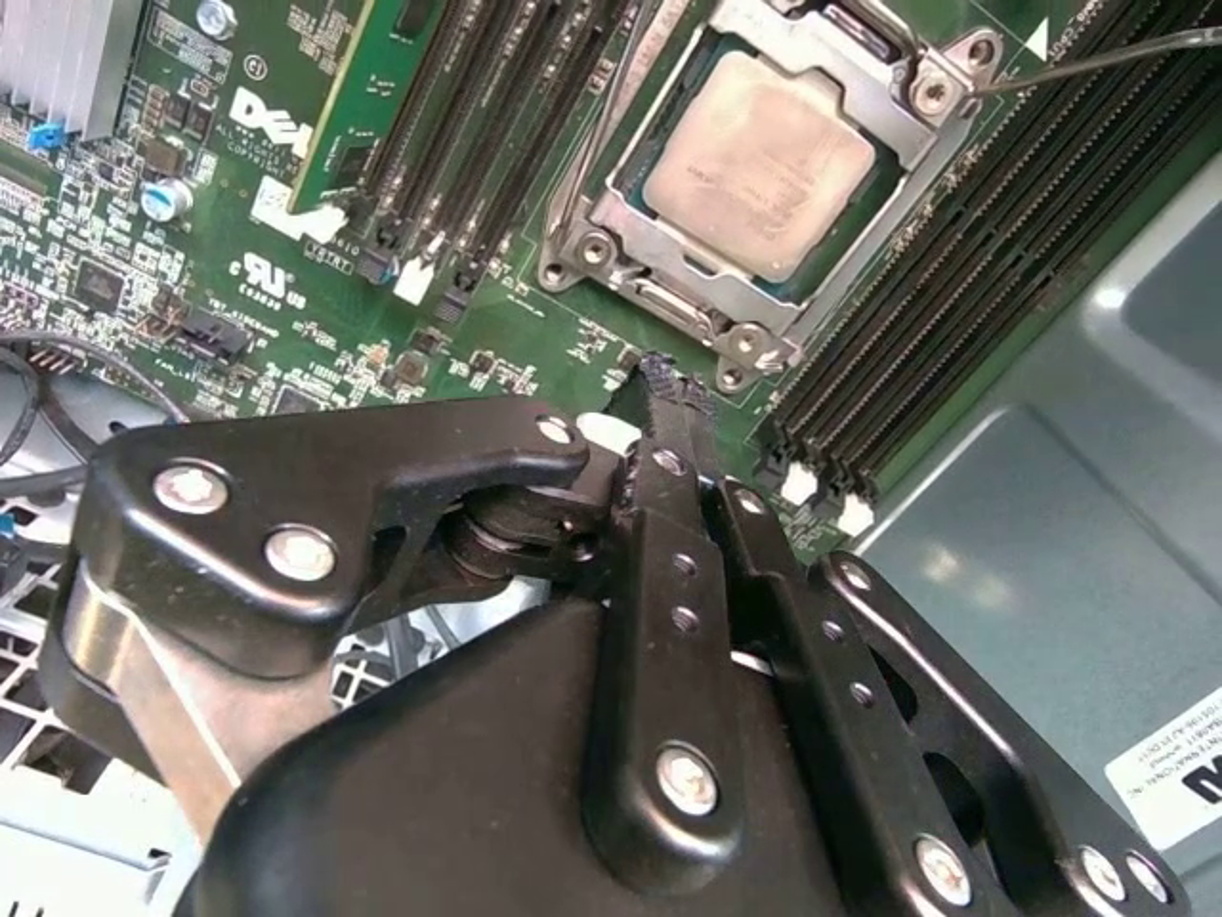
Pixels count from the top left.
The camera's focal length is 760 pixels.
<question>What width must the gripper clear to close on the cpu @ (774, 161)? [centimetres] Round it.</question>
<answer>4 centimetres</answer>
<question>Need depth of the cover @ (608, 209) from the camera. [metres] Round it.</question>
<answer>0.18 metres</answer>
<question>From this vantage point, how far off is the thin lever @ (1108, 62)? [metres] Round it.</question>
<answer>0.14 metres</answer>
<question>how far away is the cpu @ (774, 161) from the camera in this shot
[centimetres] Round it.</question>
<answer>17 centimetres</answer>
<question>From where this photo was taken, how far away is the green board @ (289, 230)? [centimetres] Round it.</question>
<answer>19 centimetres</answer>
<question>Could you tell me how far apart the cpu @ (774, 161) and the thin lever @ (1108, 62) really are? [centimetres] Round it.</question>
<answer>6 centimetres</answer>
